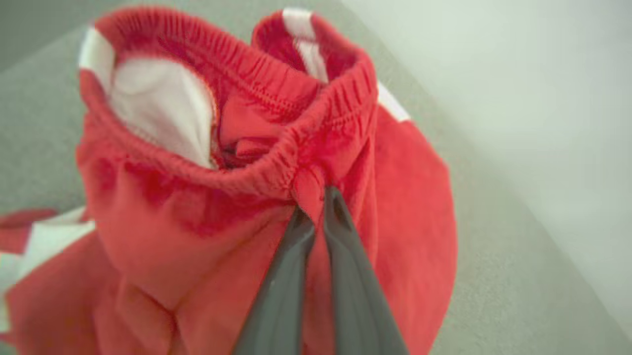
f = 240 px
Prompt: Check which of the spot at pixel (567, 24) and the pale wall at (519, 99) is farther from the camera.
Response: the pale wall at (519, 99)

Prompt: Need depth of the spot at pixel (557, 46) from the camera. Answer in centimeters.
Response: 28.0 cm

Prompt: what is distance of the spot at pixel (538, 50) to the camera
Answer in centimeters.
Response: 29.1 cm

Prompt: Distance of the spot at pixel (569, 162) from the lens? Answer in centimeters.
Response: 37.6 cm

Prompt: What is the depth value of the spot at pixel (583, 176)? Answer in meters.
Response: 0.381 m

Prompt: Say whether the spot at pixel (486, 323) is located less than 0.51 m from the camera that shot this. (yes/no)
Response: yes

